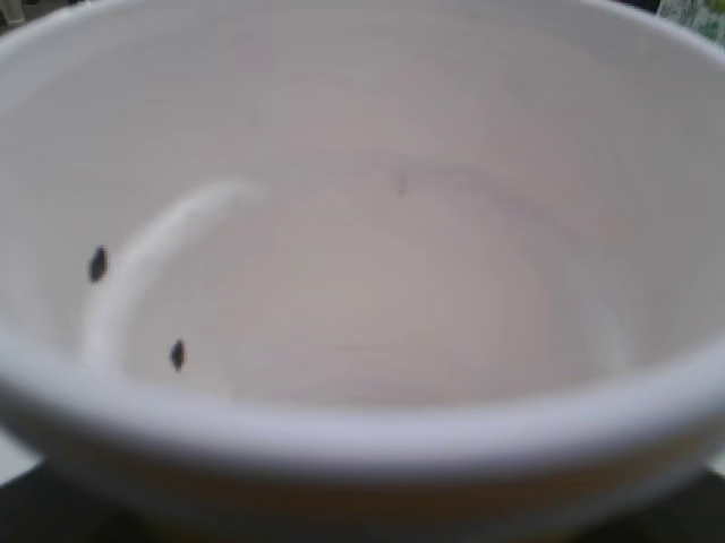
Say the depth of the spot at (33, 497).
Seen from the camera, the spot at (33, 497) lies at a depth of 6.1 centimetres.
